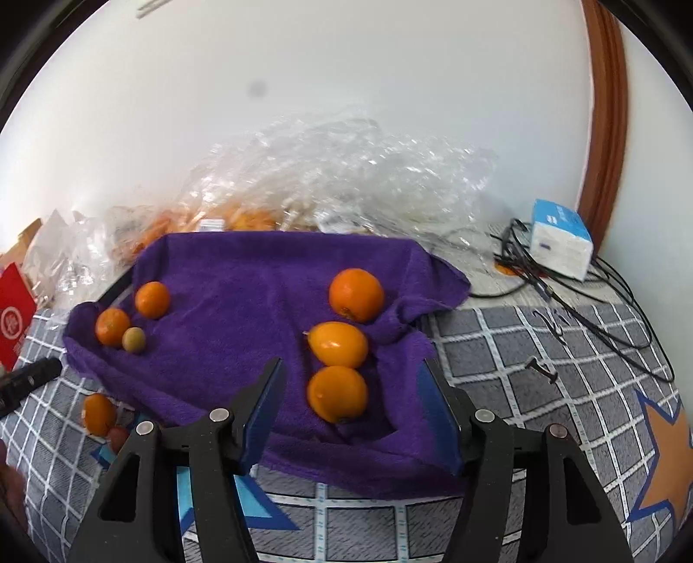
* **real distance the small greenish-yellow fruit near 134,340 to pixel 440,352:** 0.256 m
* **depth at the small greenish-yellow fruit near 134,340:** 0.172 m
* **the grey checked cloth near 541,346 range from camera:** 0.175 m
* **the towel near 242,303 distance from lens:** 0.233 m
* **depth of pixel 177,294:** 0.244 m
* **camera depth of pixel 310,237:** 0.265 m
